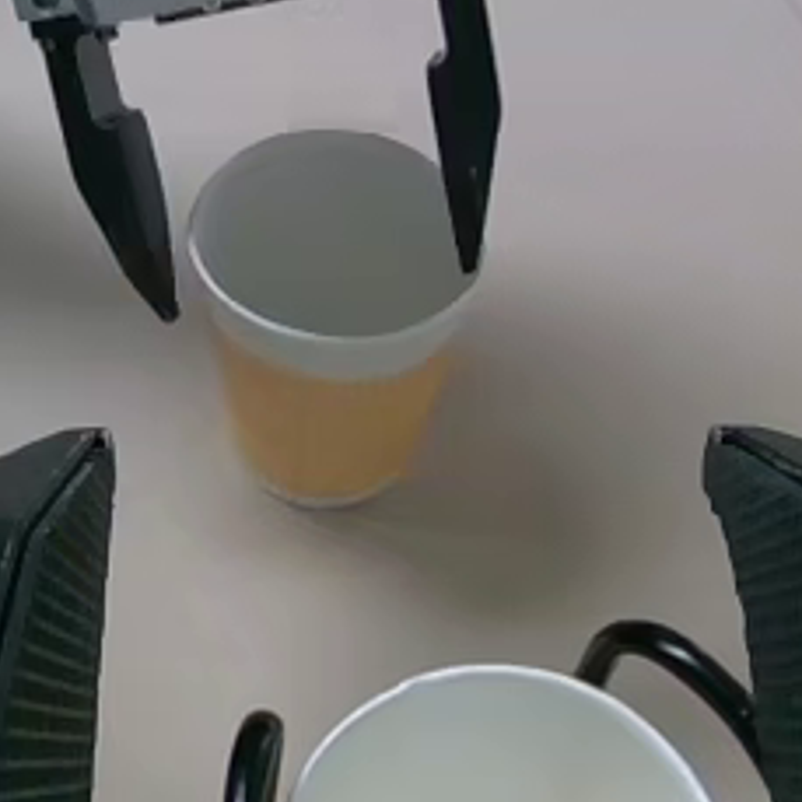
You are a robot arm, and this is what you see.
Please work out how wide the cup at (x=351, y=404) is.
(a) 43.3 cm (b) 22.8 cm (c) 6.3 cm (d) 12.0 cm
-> c
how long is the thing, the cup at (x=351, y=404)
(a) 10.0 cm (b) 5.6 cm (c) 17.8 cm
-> a
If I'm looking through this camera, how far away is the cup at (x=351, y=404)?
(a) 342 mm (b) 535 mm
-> a
